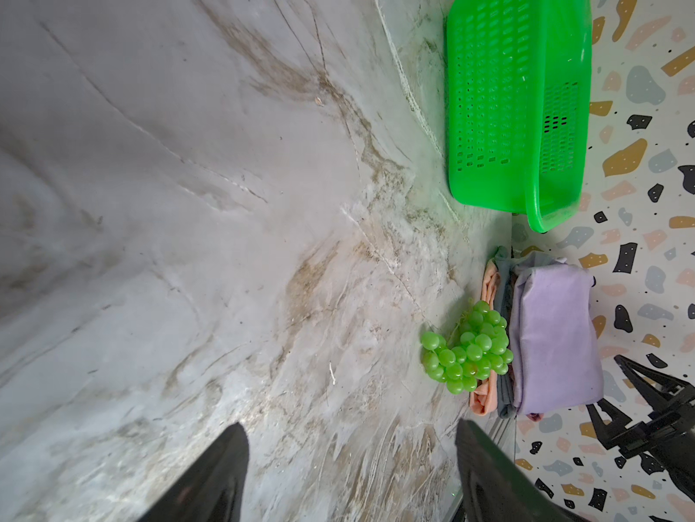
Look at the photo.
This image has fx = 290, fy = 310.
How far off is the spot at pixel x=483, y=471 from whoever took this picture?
2.9 in.
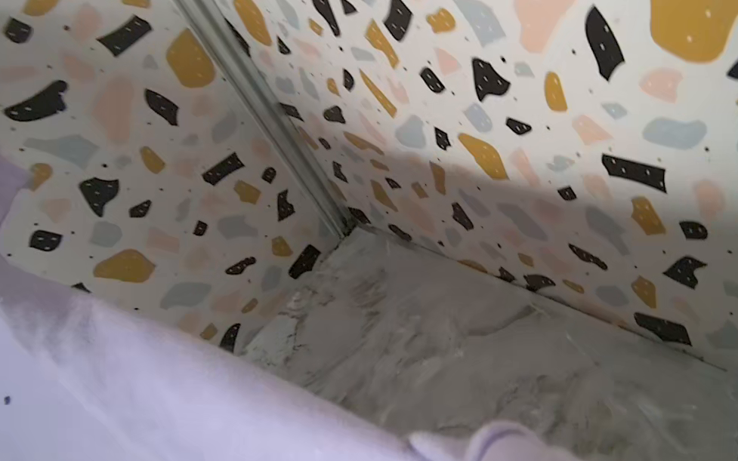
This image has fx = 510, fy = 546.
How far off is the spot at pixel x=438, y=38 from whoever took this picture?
16.3 in.
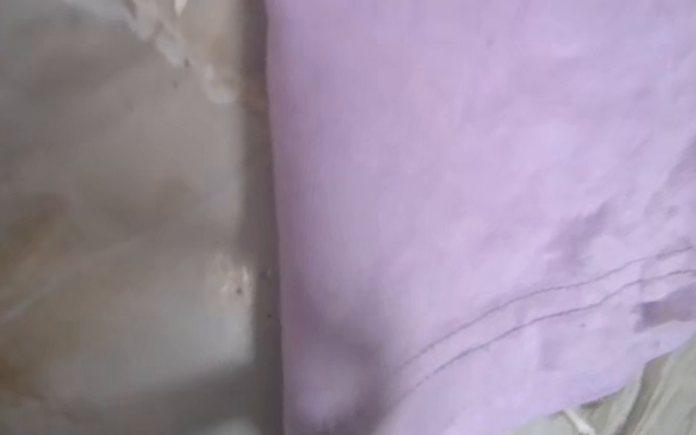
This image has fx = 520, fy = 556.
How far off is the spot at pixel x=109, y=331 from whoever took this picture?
3.4 in.
